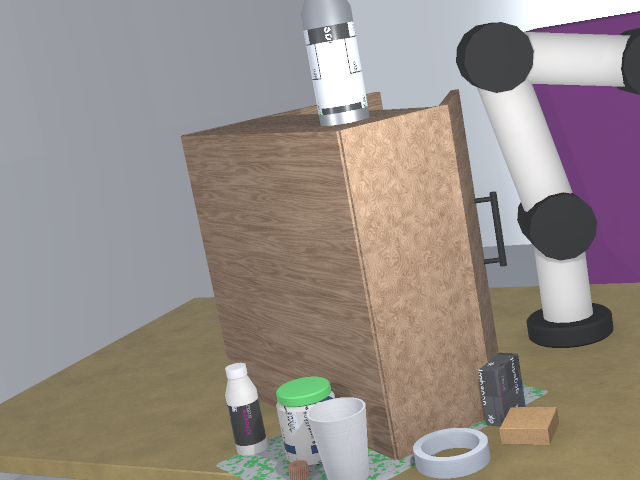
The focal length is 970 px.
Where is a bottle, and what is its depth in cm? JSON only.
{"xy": [244, 411], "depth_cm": 138.8}
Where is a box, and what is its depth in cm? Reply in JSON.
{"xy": [529, 426], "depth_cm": 127.1}
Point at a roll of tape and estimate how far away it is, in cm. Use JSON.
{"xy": [452, 463], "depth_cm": 121.5}
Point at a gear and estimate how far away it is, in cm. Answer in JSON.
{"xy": [299, 470], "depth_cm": 128.7}
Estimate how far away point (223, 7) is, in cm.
524.9
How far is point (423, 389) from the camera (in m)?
1.31
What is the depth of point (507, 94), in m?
1.53
